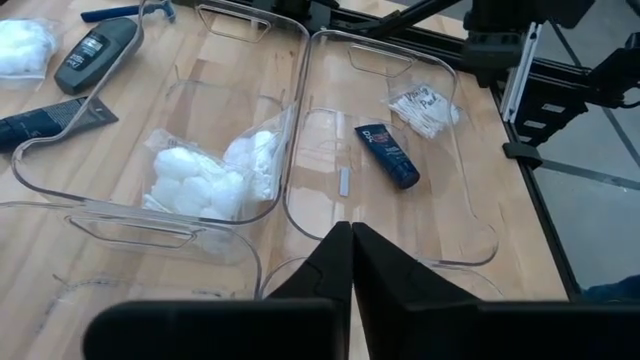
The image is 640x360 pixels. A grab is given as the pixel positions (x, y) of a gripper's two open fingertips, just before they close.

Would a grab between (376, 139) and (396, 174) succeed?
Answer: No

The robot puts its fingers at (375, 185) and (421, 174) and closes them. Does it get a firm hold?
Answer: Yes

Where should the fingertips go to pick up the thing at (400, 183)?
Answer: [[355, 157], [415, 161]]

